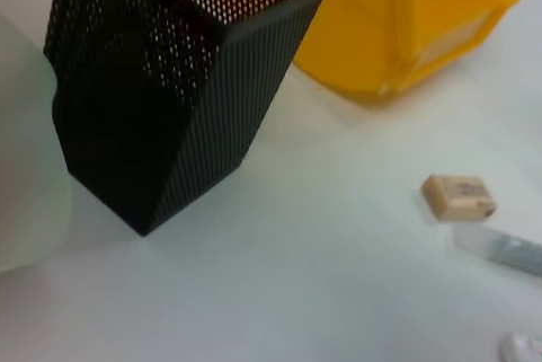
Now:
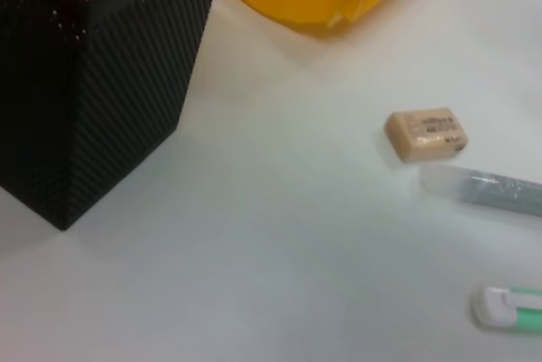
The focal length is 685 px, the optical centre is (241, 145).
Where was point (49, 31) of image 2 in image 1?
[184, 48]
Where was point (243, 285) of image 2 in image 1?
[298, 304]
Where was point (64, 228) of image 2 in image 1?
[145, 233]
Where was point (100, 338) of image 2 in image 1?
[174, 331]
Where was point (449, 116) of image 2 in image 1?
[480, 184]
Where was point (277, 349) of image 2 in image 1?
out of view
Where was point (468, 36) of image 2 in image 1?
[494, 123]
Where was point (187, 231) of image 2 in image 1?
[249, 252]
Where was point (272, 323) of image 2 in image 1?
[322, 339]
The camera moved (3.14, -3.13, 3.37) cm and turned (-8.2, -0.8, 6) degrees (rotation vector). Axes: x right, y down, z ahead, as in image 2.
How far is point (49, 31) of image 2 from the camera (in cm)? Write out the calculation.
In image 1: (184, 48)
Lens distortion: small
With the camera's turn undone = (184, 48) rotated by (8.2, 0.8, -6) degrees = (177, -48)
Disparity in x = 177 - 49 = 128 px
Pixels from centre = 177 - 241 = -64 px
Depth = (focal length · move right - pixels from centre · move ahead) / disparity = (685 · 3.14 - (-64) · 3.37) / 128 = (2150.9 - (-215.68)) / 128 = 2366.58 / 128 = 18.5 cm
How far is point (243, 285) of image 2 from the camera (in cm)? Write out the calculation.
In image 1: (298, 304)
Lens distortion: small
With the camera's turn undone = (298, 304) rotated by (8.2, 0.8, -6) degrees = (317, 197)
Disparity in y = 197 - 285 = -88 px
Pixels from centre = 197 - 145 = 52 px
Depth = (focal length · move down - pixels from centre · move ahead) / disparity = (685 · (-3.13) - 52 · 3.37) / (-88) = (-2144.05 - 175.24) / (-88) = -2319.29 / (-88) = 26.4 cm
